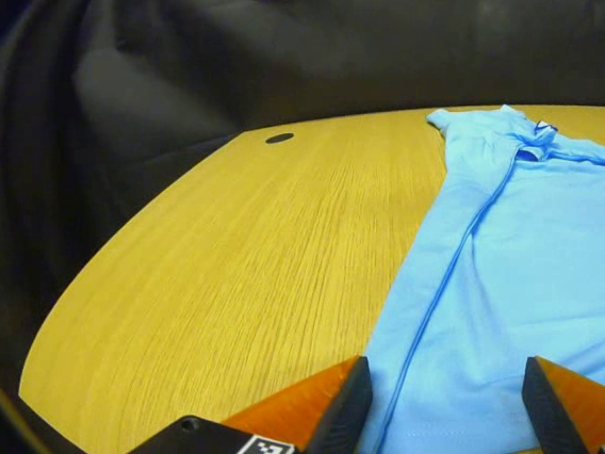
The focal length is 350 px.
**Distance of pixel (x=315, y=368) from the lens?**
Around 169 millimeters.

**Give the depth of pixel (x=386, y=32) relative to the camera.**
Around 571 millimeters.

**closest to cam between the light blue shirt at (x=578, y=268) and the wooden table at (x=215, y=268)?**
The light blue shirt.

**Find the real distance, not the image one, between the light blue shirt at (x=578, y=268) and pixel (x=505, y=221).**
Around 79 millimeters.

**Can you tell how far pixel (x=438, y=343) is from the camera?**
Around 155 millimeters.

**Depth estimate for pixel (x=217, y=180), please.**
Around 510 millimeters.

